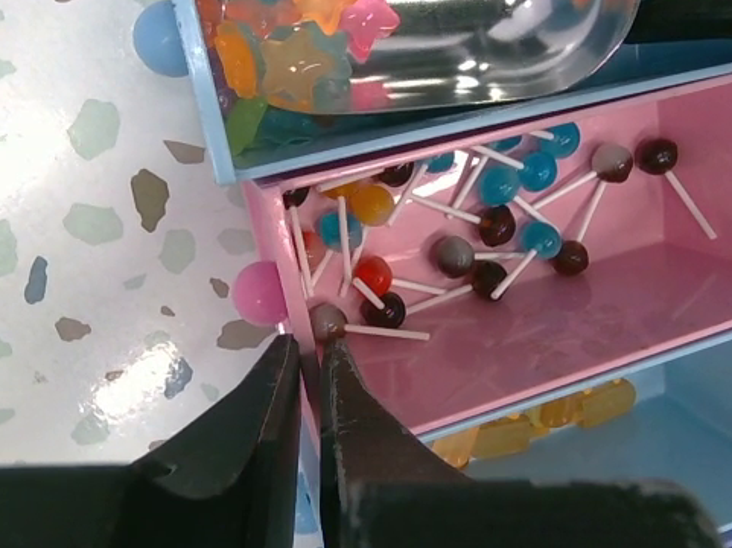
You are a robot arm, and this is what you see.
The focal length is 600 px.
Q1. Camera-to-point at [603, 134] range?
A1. 0.226 metres

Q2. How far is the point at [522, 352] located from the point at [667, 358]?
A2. 0.041 metres

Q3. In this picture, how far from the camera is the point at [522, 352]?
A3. 0.188 metres

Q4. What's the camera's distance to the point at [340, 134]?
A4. 0.169 metres

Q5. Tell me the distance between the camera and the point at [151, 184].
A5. 0.193 metres

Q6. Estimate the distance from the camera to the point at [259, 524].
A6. 0.062 metres

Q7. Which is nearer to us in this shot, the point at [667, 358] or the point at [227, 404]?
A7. The point at [227, 404]

